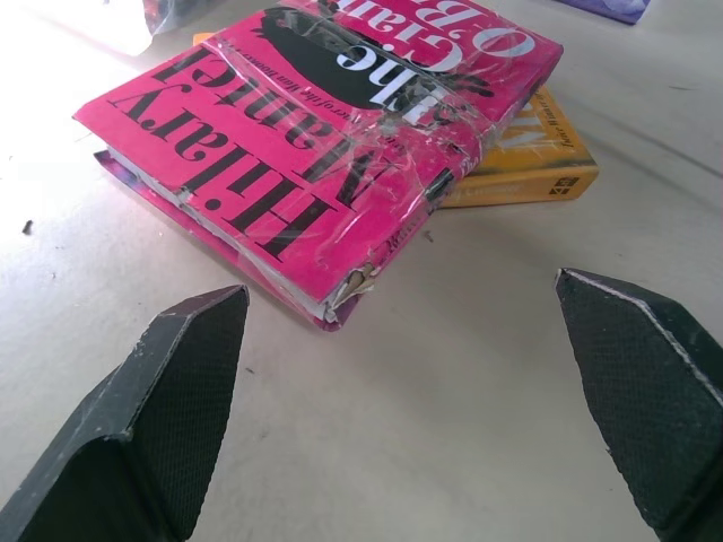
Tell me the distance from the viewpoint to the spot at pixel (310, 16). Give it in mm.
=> 227 mm
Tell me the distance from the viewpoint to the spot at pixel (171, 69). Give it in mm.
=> 198 mm
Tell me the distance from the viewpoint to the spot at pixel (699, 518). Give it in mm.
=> 63 mm
